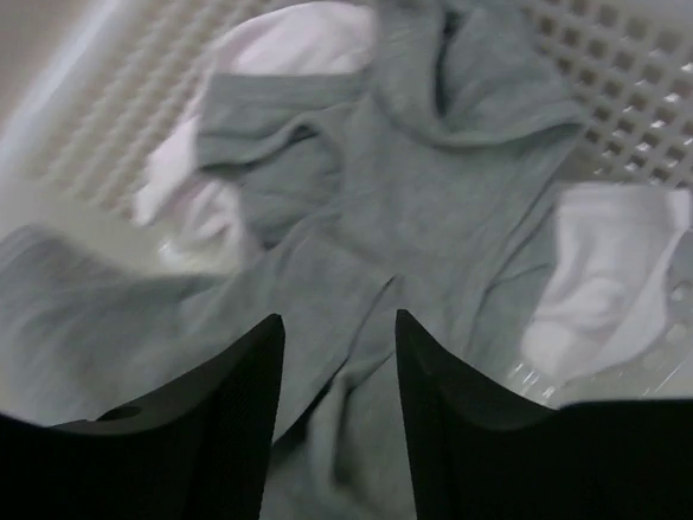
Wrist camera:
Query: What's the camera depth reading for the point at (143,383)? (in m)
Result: 0.218 m.
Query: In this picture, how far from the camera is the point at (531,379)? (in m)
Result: 0.215 m.
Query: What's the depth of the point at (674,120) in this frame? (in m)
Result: 0.167 m.
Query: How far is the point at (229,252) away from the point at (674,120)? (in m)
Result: 0.234 m.
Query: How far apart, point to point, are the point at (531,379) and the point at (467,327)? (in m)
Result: 0.040 m.
